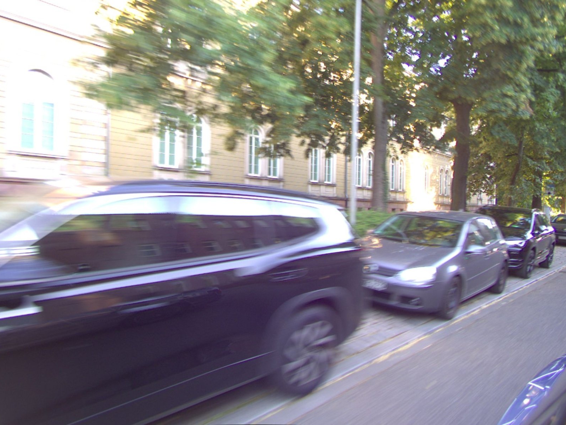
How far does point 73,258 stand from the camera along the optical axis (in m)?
3.04

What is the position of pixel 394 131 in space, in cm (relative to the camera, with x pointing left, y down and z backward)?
(-374, -262, -1216)

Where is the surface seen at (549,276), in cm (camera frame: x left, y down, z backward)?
(-652, 150, -915)

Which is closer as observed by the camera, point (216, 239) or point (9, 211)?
point (9, 211)

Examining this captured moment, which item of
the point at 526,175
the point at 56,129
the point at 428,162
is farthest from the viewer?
the point at 428,162

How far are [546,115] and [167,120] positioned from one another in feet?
68.5

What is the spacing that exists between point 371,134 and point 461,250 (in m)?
9.12

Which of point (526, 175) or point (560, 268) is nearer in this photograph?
point (560, 268)

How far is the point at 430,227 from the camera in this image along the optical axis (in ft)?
23.3

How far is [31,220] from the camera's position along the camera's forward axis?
5.54 ft

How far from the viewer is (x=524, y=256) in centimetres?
857

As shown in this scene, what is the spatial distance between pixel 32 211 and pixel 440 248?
5133 millimetres

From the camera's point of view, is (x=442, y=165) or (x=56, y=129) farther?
(x=442, y=165)

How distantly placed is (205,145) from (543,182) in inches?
896

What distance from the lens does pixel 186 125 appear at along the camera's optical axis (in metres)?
5.50

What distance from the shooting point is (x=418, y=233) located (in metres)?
7.11

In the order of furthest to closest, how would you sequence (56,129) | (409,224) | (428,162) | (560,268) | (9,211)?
(428,162), (56,129), (560,268), (409,224), (9,211)

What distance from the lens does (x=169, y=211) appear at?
7.12ft

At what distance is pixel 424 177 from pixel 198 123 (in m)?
40.5

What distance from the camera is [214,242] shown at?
357 cm

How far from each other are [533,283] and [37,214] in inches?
369

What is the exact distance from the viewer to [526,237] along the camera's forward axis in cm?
854

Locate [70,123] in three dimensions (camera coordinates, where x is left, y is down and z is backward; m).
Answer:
(9.26, -3.73, -14.62)
